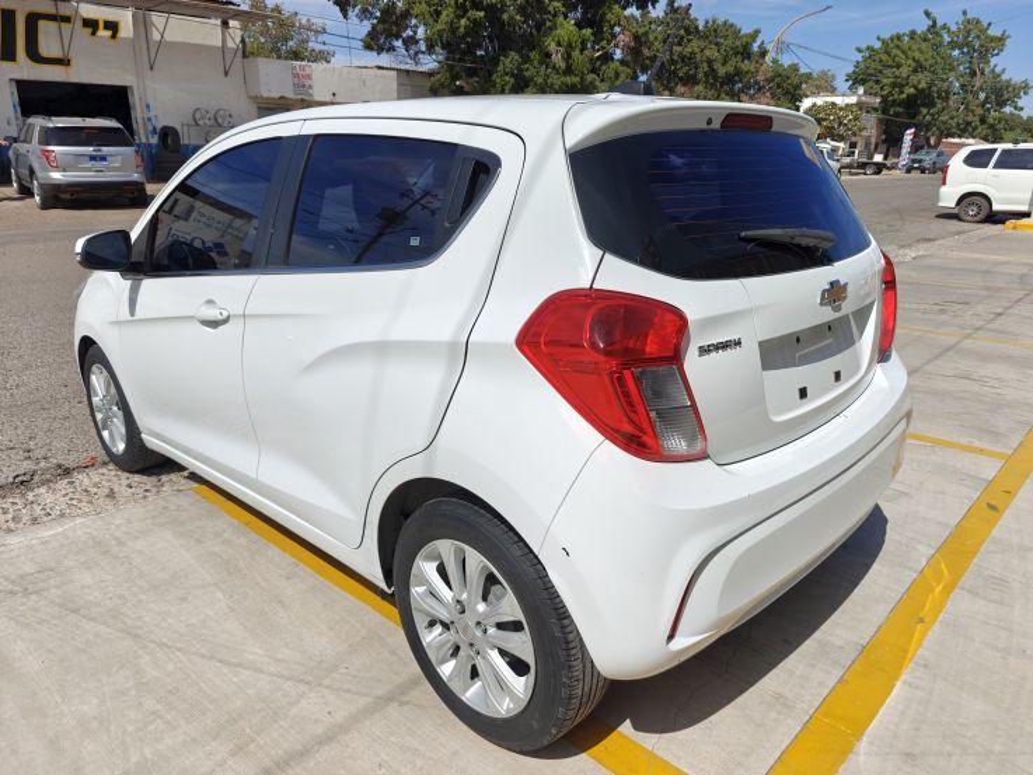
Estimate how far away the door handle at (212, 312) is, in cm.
218.4
